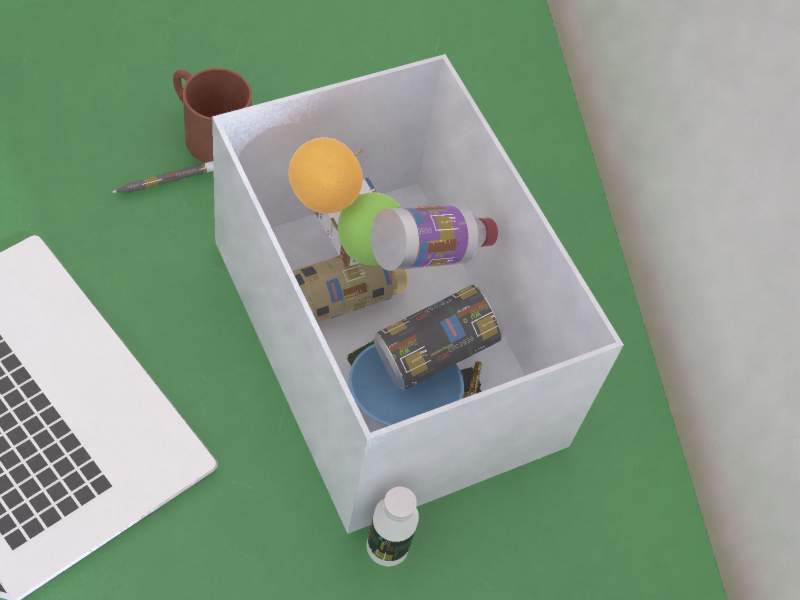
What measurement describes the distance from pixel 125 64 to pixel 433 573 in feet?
2.444

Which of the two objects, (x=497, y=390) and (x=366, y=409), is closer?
(x=497, y=390)

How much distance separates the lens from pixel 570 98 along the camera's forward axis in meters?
1.586

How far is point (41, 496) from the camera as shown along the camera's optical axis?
1.210 meters

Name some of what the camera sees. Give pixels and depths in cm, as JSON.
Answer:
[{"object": "can", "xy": [439, 336], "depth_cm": 124.5}]

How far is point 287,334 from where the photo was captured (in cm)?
121.2

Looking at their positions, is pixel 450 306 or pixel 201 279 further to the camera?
pixel 201 279

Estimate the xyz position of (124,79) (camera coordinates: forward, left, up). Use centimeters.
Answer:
(151.9, 34.0, 27.2)

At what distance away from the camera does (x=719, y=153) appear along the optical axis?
126.6 cm

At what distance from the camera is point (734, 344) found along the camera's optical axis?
1.265 metres

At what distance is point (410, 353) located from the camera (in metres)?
1.240

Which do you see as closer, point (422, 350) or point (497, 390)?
point (497, 390)

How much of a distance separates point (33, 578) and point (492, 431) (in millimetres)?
458

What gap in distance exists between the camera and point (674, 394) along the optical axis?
1.429 metres

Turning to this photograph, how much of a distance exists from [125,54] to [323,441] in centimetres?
61.7

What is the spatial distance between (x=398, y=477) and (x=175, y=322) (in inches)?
13.20

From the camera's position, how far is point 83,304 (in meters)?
1.330

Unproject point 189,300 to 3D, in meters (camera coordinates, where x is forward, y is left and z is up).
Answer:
(1.362, 0.233, -0.001)
